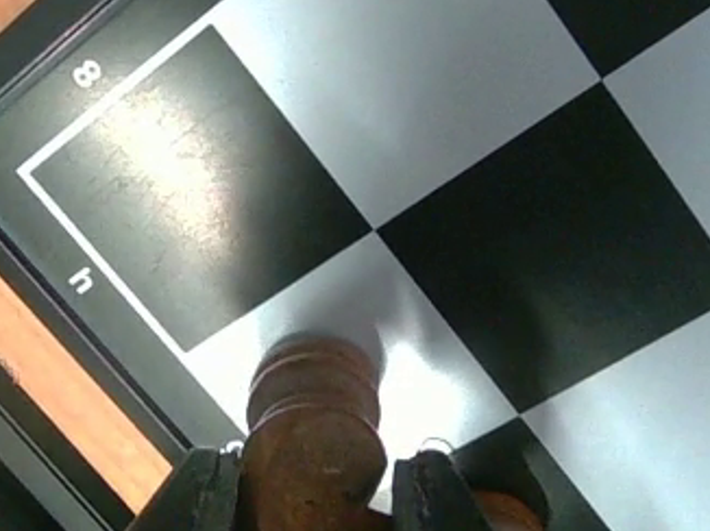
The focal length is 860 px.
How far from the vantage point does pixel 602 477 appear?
11.7 centimetres

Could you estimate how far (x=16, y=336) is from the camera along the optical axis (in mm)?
137

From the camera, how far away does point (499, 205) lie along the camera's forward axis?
10.2cm

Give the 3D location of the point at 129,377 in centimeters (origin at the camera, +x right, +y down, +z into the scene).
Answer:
(-3.1, 1.5, 11.8)

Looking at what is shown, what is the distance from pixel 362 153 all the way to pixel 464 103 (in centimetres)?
1.3

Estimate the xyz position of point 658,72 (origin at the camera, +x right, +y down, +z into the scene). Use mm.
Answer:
(33, -21, 94)

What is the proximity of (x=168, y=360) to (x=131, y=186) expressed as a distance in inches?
0.99

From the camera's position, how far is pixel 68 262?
111 millimetres

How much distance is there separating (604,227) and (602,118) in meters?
0.013

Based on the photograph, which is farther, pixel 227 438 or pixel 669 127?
pixel 227 438

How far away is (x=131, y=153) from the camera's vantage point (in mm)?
104

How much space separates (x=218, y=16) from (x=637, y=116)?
0.161ft

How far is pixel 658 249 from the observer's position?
0.103m

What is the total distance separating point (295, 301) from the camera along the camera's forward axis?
0.362ft

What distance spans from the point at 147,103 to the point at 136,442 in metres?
0.066

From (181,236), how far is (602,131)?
0.053 meters

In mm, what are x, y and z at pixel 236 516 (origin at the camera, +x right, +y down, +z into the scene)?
(-12, 26, 89)

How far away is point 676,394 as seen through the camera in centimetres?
11.1

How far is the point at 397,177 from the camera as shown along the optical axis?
102 mm
